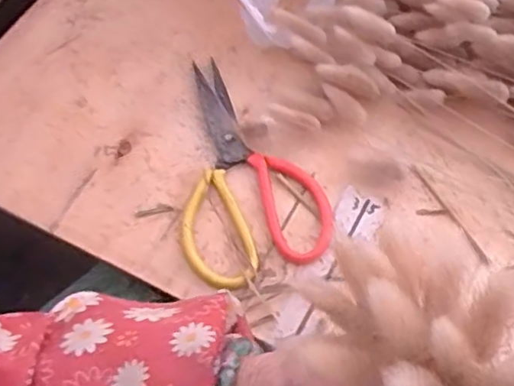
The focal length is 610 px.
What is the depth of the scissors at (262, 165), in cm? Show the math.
Opposite edges: (212, 59), (212, 285)
Actual span across the line of sight ≈ 17.6 cm
Span in the image = 285 − 59 = 226 px
Depth = focal length × actual span / span in the image = 610 × 17.6 / 226 = 47.5 cm
